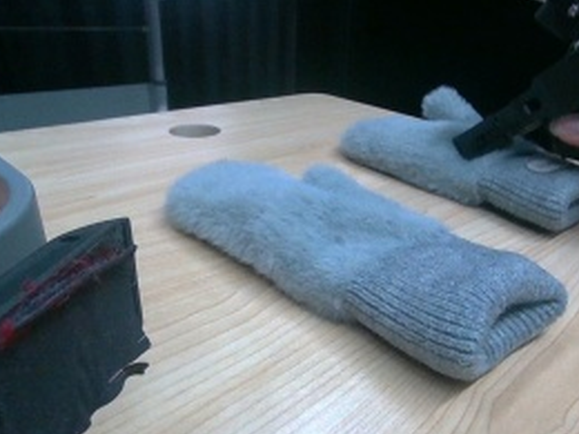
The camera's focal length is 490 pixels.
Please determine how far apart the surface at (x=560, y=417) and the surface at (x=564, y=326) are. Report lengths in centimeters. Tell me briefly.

That's roughly 6.1 cm.

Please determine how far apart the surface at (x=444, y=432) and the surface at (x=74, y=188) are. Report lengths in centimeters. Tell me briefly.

That's roughly 29.3 cm.

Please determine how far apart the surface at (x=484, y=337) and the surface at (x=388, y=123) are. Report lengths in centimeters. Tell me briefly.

That's roughly 26.8 cm.

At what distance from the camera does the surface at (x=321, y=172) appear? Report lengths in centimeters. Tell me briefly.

Roughly 30.6 cm.

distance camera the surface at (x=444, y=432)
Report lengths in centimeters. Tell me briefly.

The depth is 16.1 cm.

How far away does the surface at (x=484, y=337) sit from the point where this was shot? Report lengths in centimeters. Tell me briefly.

Estimated at 17.3 cm.

